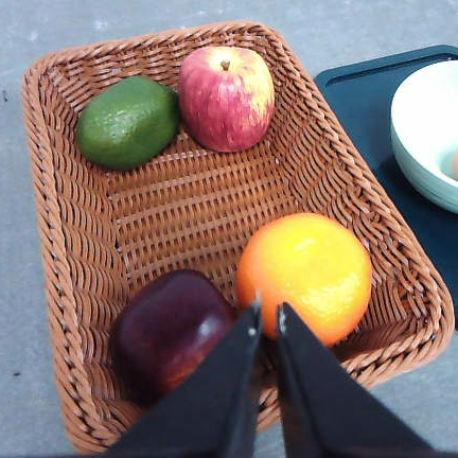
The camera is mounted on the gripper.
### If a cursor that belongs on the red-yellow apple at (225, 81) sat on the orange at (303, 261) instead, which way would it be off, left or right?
right

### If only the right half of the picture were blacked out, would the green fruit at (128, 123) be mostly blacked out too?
no

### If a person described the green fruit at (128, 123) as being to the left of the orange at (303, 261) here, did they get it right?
yes

